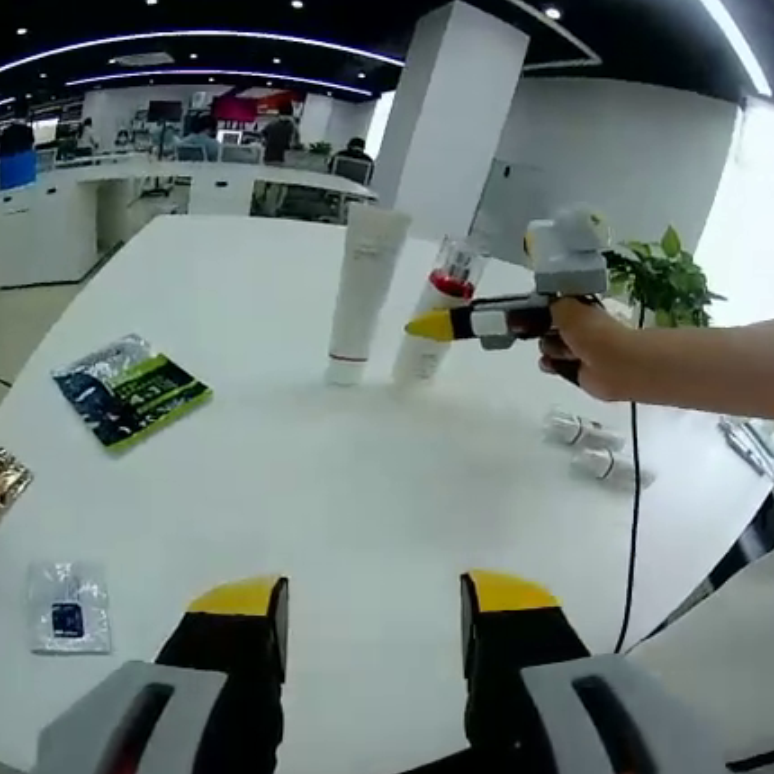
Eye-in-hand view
### To grasp the tube, what opening width is needed? Report lengths in meters.
0.046 m

### The table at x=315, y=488 or the tube, which one's closer?
The table

### What's the distance to the pump bottle from the camera position? Report lengths in meters.
0.339 m

